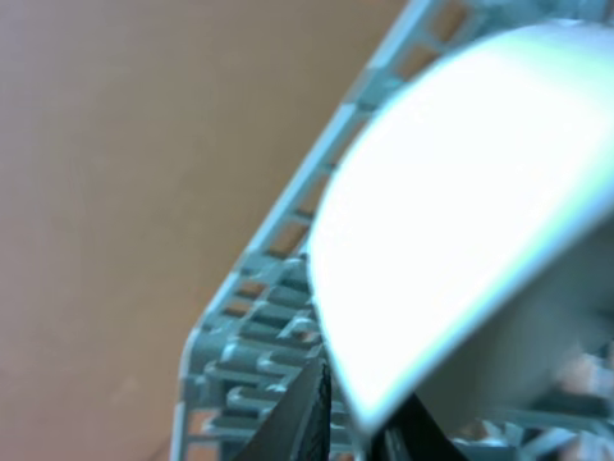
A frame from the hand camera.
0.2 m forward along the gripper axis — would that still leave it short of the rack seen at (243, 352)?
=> yes
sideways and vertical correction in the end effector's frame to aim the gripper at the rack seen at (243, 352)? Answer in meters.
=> left by 0.12, then down by 0.25
